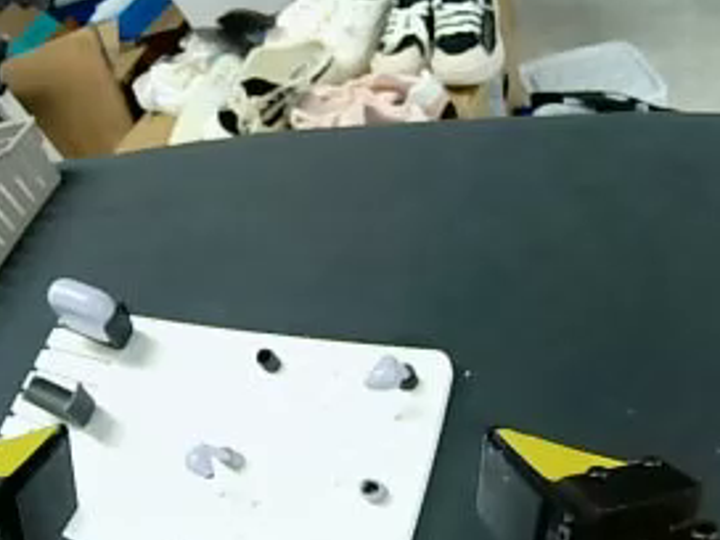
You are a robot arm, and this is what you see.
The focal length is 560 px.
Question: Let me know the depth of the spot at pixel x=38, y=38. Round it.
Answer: It's 267 cm away.

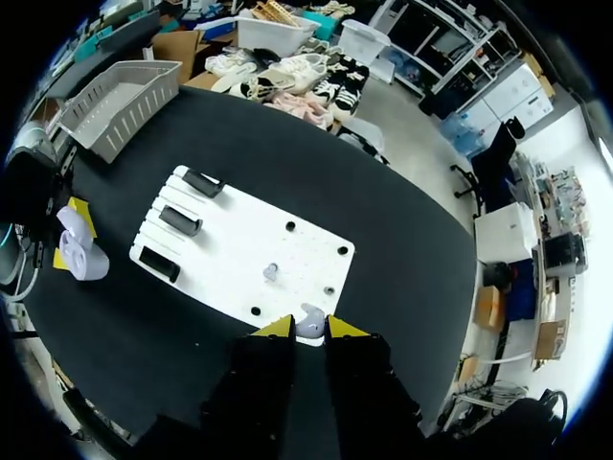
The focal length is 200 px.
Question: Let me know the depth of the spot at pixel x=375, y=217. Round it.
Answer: It's 33 cm away.

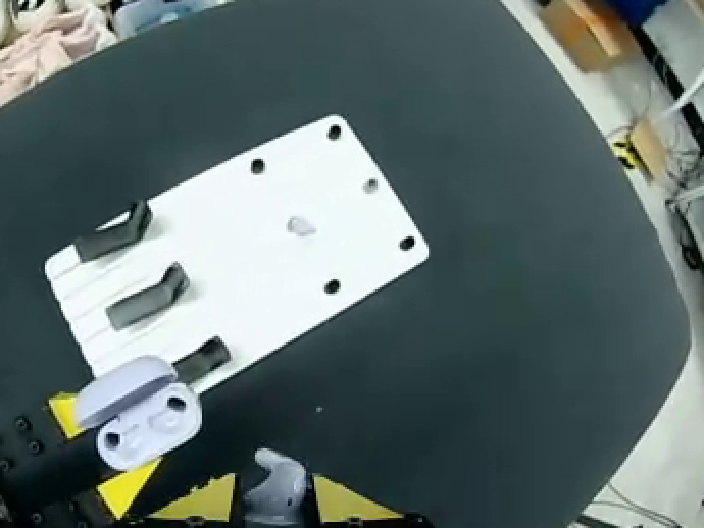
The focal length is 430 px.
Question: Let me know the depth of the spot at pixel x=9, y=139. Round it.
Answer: It's 31 cm away.

